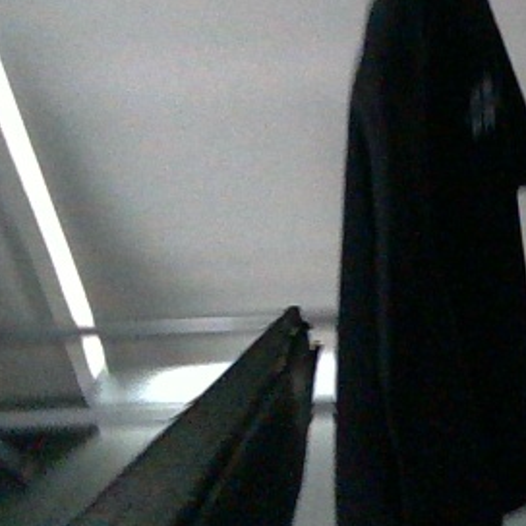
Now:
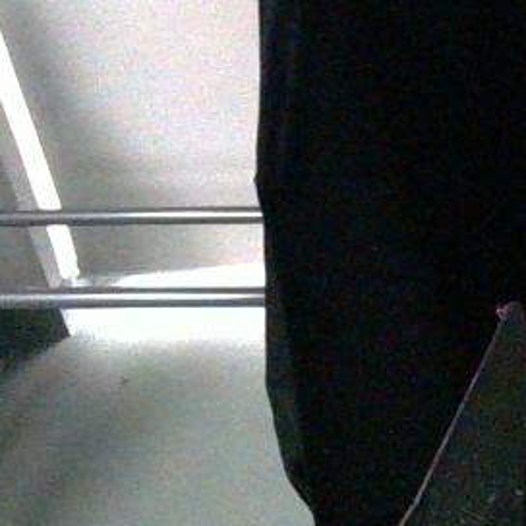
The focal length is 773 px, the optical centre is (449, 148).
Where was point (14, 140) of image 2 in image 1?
[46, 248]
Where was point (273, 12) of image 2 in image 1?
moved
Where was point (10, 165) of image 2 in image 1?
[42, 272]
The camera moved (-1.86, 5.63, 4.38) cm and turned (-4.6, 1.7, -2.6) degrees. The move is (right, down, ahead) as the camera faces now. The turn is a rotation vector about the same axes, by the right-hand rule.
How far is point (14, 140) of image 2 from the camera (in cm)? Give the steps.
Same point in image 1: (46, 248)
Lens distortion: small
Without the rotation = (46, 248) rotated by (4.6, -1.7, 2.6) degrees = (16, 168)
Disparity in y = 168 - 140 = 28 px
Pixels from centre = 168 - 148 = 20 px
Depth = (focal length × move down - pixels from centre × move ahead) / disparity = (773 × 5.63 - 20 × 4.38) / 28 = (4351.99 - 87.6) / 28 = 4264.39 / 28 = 152.3 cm
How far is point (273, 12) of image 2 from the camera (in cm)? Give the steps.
Same point in image 1: it moved, so can't triangulate
Depth by eye ≈ 31.7 cm
